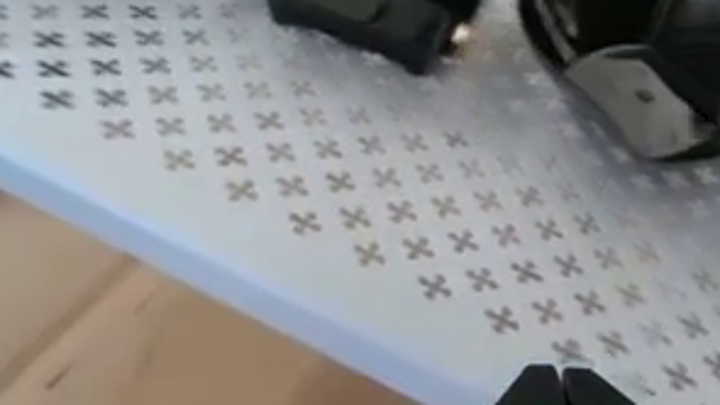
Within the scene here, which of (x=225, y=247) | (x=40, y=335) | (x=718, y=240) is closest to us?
(x=225, y=247)

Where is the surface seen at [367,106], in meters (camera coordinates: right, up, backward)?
(0.003, 0.024, -0.207)

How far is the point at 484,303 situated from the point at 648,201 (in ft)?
0.199

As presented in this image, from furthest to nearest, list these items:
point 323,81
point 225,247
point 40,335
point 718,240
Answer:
point 40,335 > point 323,81 > point 718,240 > point 225,247

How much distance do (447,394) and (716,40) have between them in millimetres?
136

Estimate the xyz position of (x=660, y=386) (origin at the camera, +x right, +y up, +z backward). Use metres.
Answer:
(0.064, -0.039, -0.158)

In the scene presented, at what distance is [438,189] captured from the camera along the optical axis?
0.190 metres

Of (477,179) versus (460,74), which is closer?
(477,179)

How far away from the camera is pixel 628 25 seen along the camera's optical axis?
0.730 feet

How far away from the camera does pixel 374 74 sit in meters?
0.217

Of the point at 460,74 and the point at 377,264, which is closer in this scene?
the point at 377,264

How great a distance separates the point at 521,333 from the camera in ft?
0.538

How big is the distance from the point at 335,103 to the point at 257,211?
0.138 ft

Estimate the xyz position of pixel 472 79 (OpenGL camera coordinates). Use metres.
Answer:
(0.032, 0.034, -0.223)

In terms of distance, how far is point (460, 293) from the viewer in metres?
0.169

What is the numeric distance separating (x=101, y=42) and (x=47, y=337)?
15.7 centimetres

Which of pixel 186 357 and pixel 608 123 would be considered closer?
pixel 608 123

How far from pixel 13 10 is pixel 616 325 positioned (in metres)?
0.163

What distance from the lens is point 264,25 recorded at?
225 mm

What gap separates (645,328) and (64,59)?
14.9 cm

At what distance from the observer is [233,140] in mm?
192

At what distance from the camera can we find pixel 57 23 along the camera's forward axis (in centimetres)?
21.2

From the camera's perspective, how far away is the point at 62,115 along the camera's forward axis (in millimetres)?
190
